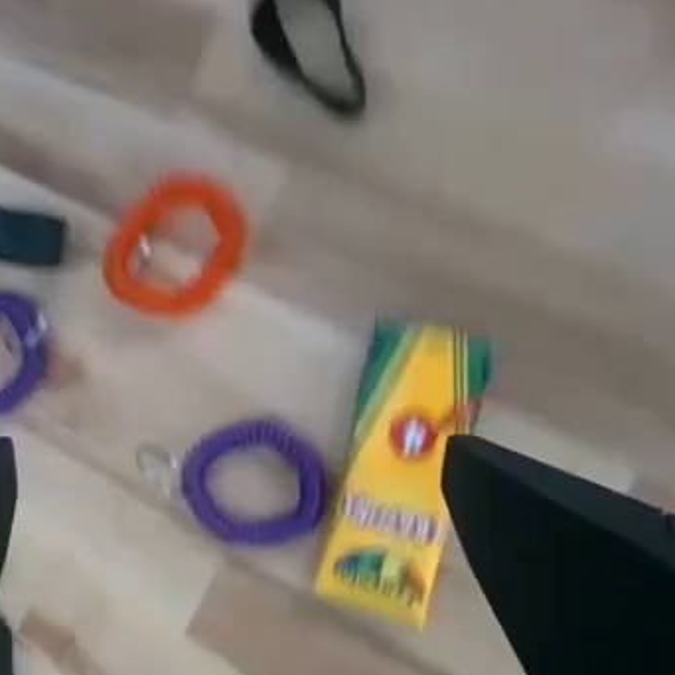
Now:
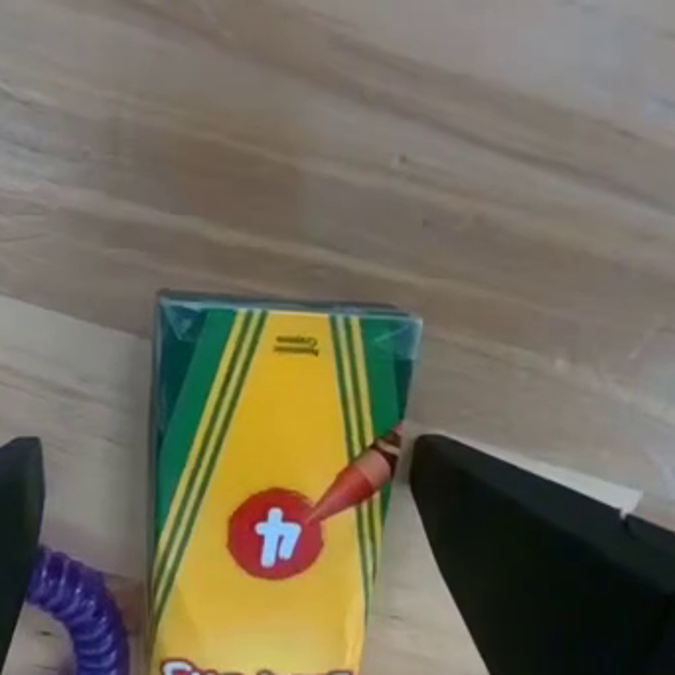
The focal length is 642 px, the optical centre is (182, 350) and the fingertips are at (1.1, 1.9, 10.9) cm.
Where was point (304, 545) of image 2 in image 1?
[425, 446]
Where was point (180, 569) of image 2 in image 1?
[363, 448]
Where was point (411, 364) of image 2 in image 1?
[490, 364]
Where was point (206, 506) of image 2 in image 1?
[380, 418]
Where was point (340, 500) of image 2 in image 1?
[445, 427]
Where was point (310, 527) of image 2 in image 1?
[429, 438]
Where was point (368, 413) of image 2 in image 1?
[466, 384]
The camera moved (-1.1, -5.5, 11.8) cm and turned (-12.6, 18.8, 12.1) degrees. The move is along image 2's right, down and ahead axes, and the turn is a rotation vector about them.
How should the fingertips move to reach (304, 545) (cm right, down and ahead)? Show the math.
In image 1: (425, 446)
Lens distortion: small
Without the rotation = (425, 446) rotated by (12.6, -18.8, -12.1) degrees = (203, 274)
Shift in y = 274 - 545 = -271 px
Pixels from centre = 274 - 350 = -76 px
Depth = (focal length * move down - pixels from centre * move ahead) / shift = (642 * (-5.5) - (-76) * 11.8) / (-271) = (-3531 - (-896.8)) / (-271) = -2634.2 / (-271) = 9.7 cm
Right of the camera = (x - centre x) * depth / focal length = (304 - 182) * 9.7 / 642 = 1.8 cm
Down from the camera = (y - centre y) * depth / focal length = (545 - 350) * 9.7 / 642 = 2.9 cm
Offset = (right, down, depth) - fingertips = (1.8, 2.9, 9.7) - (1.1, 1.9, 10.9) = (0.7, 1.0, -1.2) cm
Between the fingers? yes
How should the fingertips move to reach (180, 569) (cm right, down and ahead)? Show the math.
In image 1: (363, 448)
Lens distortion: small
Without the rotation = (363, 448) rotated by (12.6, -18.8, -12.1) degrees = (149, 288)
Shift in y = 288 - 569 = -281 px
Pixels from centre = 288 - 350 = -62 px
Depth = (focal length * move down - pixels from centre * move ahead) / shift = (642 * (-5.5) - (-62) * 11.8) / (-281) = (-3531 - (-731.6)) / (-281) = -2799.4 / (-281) = 10.0 cm
Right of the camera = (x - centre x) * depth / focal length = (180 - 182) * 10.0 / 642 = 0.0 cm
Down from the camera = (y - centre y) * depth / focal length = (569 - 350) * 10.0 / 642 = 3.4 cm
Offset = (right, down, depth) - fingertips = (0.0, 3.4, 10.0) - (1.1, 1.9, 10.9) = (-1.1, 1.5, -0.9) cm
Between the fingers? maybe
